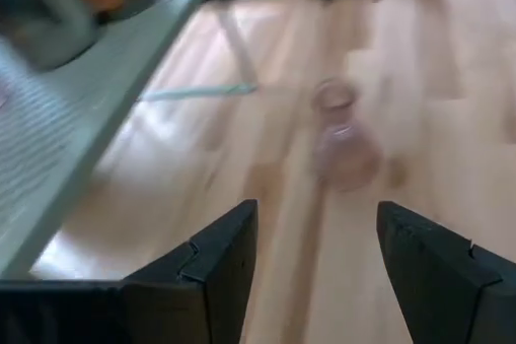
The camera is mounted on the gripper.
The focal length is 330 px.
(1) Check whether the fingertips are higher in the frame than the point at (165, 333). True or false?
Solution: True.
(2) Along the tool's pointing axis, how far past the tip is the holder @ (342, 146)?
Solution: Something like 7.9 inches.
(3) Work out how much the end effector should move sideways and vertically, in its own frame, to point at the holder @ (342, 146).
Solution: It's 1.6 inches to the right and 1.4 inches down.
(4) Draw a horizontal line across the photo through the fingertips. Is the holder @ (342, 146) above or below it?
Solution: In the photo, the holder @ (342, 146) is above the fingertips.
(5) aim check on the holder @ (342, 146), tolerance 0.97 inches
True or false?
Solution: false
